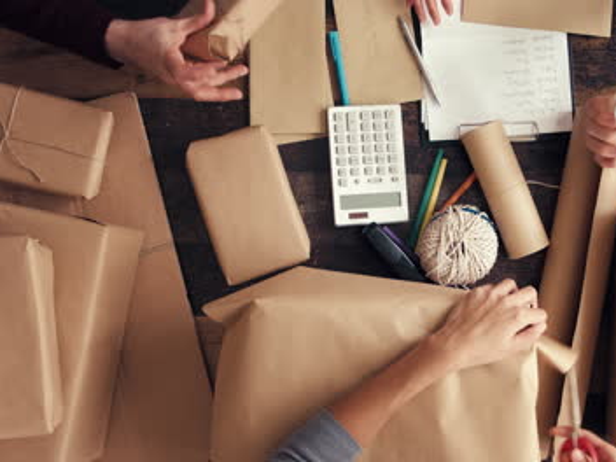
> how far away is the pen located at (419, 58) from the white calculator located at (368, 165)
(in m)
0.167
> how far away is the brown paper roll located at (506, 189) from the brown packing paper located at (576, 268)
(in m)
0.145
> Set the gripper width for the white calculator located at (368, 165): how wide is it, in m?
0.104
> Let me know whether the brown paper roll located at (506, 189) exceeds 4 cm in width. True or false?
true
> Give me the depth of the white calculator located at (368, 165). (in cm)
102.7
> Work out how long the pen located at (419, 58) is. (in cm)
13.6
